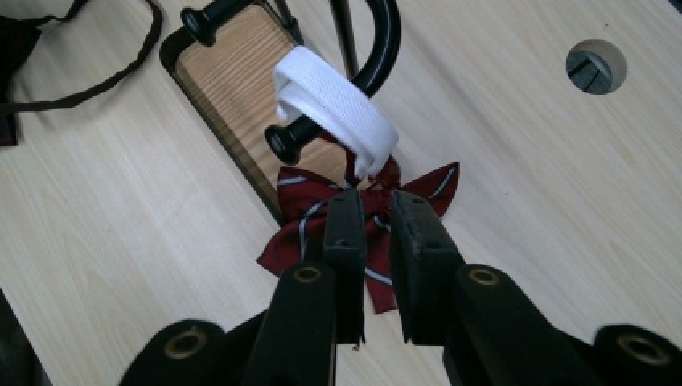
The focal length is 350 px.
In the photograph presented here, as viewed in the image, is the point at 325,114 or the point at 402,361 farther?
the point at 402,361

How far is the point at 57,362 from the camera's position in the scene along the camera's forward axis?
0.935ft

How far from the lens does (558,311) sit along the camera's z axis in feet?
0.887

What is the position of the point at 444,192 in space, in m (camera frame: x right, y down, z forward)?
(0.074, 0.000, 0.248)

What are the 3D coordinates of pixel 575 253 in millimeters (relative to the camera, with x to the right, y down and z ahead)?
(186, 48, 275)

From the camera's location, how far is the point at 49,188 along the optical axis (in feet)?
0.999

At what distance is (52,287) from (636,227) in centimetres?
48.1

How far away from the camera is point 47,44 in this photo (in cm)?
32.2

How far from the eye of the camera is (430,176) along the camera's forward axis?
0.240m

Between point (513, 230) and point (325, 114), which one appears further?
point (513, 230)

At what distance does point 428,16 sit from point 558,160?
0.539 ft

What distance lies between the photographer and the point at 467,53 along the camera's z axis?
0.300 m

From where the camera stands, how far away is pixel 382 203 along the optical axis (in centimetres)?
25.1

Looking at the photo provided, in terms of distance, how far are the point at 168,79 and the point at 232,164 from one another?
0.100 m

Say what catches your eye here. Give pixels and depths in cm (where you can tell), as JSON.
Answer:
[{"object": "hook", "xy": [386, 41], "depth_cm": 10.1}, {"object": "bow tie", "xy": [301, 217]}, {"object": "white strap", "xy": [335, 100], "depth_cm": 9.7}]

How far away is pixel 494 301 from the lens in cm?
6.1

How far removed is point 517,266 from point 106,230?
0.341 metres

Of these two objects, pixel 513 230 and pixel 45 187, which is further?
pixel 45 187
